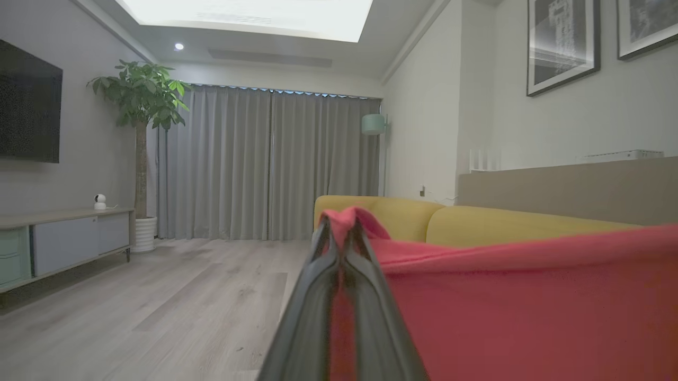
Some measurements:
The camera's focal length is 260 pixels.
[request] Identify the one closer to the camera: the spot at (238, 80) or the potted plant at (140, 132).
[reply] the potted plant at (140, 132)
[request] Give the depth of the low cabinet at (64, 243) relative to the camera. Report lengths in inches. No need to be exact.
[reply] 62 in
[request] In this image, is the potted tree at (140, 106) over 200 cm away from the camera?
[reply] yes
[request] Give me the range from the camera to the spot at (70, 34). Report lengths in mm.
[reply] 1919 mm
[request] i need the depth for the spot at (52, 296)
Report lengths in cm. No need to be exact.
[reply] 150 cm
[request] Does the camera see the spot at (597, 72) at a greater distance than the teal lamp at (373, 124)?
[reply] no
